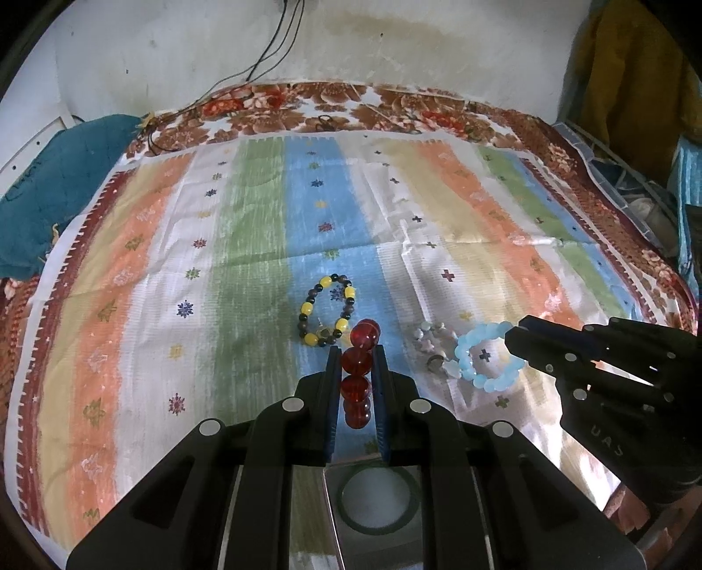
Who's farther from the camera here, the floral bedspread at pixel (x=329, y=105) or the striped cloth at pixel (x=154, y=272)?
The floral bedspread
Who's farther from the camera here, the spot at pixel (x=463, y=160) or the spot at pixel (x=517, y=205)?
The spot at pixel (x=463, y=160)
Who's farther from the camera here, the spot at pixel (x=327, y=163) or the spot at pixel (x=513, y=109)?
The spot at pixel (x=513, y=109)
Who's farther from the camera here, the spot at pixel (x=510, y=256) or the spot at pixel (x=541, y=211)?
The spot at pixel (x=541, y=211)
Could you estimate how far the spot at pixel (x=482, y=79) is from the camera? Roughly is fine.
Approximately 710 mm
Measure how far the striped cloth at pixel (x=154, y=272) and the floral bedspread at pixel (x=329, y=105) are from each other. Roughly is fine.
Approximately 663 mm
